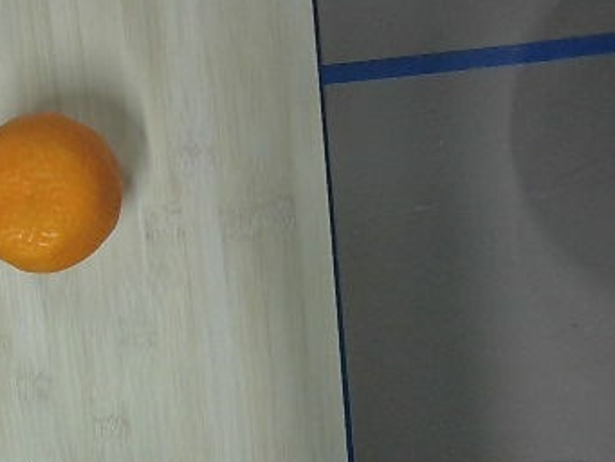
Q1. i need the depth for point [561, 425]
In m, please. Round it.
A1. 0.48

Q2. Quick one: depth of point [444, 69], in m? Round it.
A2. 0.43

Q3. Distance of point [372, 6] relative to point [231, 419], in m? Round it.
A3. 0.23

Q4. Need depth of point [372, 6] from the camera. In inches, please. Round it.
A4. 16

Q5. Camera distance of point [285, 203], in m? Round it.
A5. 0.43

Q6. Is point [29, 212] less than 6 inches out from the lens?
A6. No

